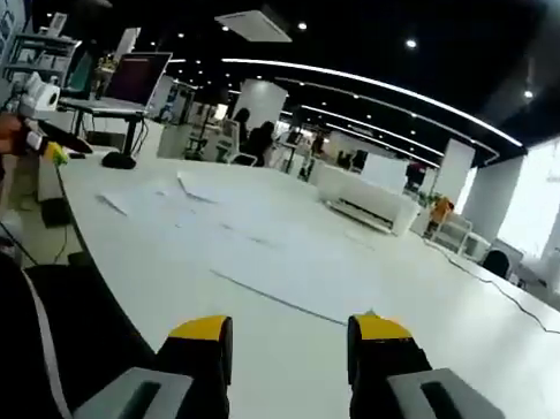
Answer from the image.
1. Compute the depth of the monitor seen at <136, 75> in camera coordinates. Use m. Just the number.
0.739
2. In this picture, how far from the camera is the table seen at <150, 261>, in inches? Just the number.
10.4
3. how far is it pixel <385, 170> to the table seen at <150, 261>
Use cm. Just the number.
112.5
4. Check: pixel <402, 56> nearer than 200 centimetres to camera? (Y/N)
N.
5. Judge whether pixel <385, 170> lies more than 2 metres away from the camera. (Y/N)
N.
